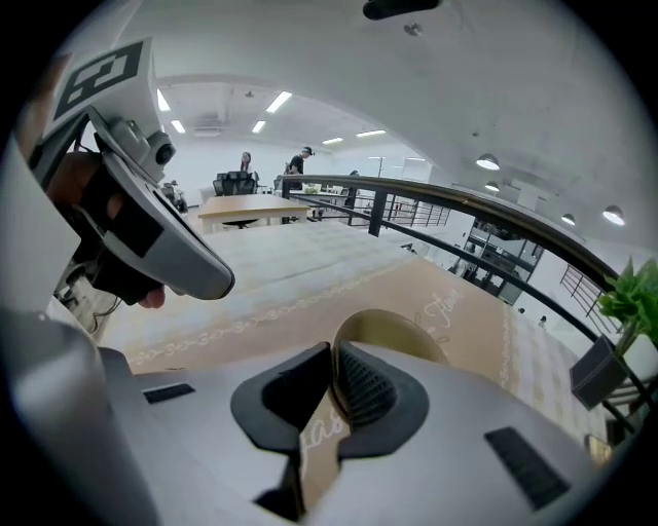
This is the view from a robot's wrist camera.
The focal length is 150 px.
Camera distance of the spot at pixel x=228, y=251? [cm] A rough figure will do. 37 cm or so.
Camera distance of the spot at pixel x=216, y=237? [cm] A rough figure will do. 44 cm or so.
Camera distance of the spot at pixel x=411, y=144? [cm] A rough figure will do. 268 cm or so.
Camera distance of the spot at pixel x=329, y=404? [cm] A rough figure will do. 13 cm or so.
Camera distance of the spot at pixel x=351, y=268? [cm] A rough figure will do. 37 cm or so.
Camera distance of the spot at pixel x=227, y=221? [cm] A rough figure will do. 87 cm or so.
